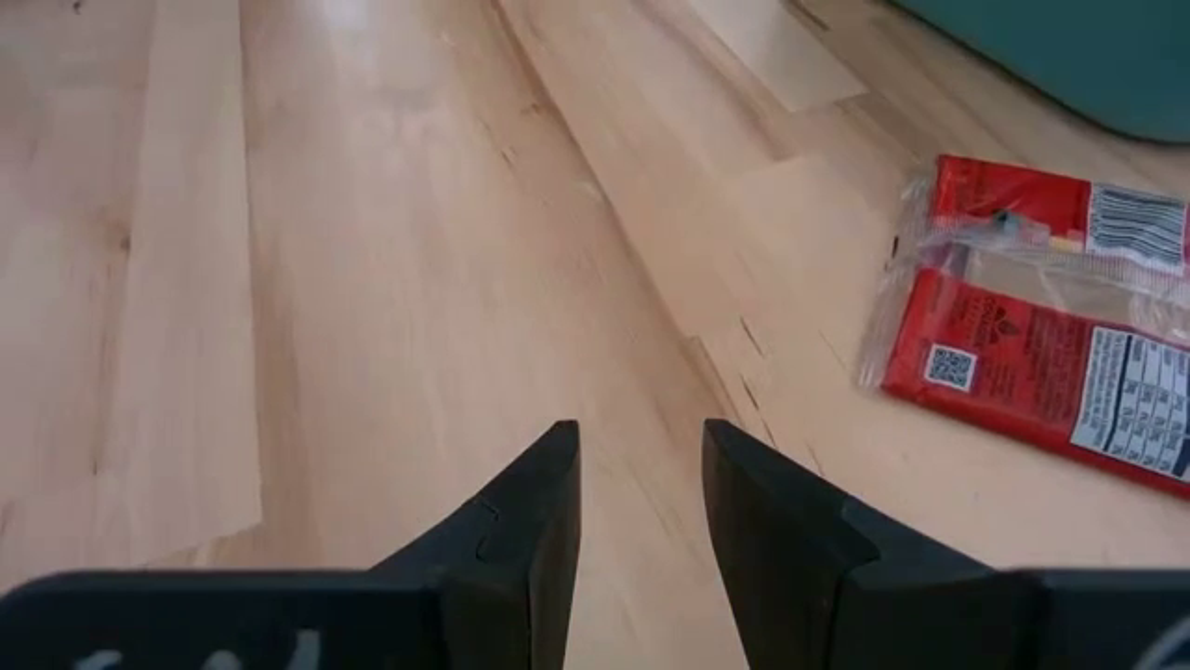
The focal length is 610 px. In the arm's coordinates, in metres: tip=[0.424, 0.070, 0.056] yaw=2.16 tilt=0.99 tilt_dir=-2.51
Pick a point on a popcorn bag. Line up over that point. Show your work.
Popcorn bag: at (1042, 319)
Going straight down, the gripper lands at: (645, 551)
Offset right in the image: about 0.127 m
Offset up in the image: about 0.066 m
Image right, in the arm's axes = (cos(yaw), sin(yaw)) = (cos(2.16), sin(2.16)) = (-0.556, 0.831)
Image up, in the arm's axes = (-sin(yaw), cos(yaw)) = (-0.831, -0.556)
Move = offset right * image right + offset up * image up = 0.127 * (-0.556, 0.831) + 0.066 * (-0.831, -0.556) = (-0.125, 0.069) m
Target = tip + move = (0.424, 0.070) + (-0.125, 0.069) = (0.299, 0.139) m
Distance to move = sqrt((-0.125)^2 + 0.069^2) = 0.143 m
Lined up before moving (within 0.02 m)? 0.143 >= 0.02, so no
